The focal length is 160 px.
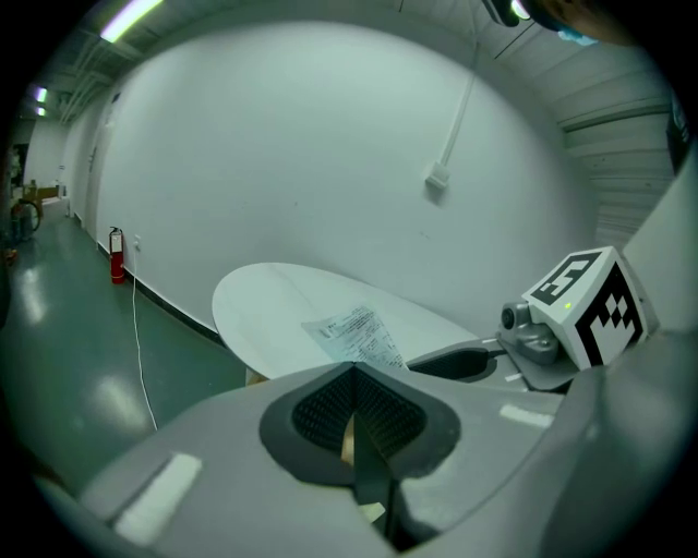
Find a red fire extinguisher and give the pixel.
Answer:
(117, 257)

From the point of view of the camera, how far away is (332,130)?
542 mm

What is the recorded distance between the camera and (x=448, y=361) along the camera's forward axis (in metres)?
0.134

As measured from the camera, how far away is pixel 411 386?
0.235ft

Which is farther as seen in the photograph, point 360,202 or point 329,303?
point 360,202

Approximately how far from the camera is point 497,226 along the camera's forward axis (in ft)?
2.157

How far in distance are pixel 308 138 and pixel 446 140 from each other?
2.012 ft

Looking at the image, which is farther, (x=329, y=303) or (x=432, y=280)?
(x=432, y=280)

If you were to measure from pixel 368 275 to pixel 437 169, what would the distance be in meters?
0.547

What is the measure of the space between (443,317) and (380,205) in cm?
65.4

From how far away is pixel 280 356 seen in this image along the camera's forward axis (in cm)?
20.9

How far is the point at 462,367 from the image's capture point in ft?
0.412

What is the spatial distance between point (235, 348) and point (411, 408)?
8.87 inches

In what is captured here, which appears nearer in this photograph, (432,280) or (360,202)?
(360,202)

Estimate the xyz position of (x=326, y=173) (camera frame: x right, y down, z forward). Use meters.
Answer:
(-0.096, -0.441, 0.601)

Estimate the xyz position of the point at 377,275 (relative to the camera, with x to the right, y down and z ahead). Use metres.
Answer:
(0.125, -0.026, 0.731)

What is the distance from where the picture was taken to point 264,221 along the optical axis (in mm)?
654

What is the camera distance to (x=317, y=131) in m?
0.542
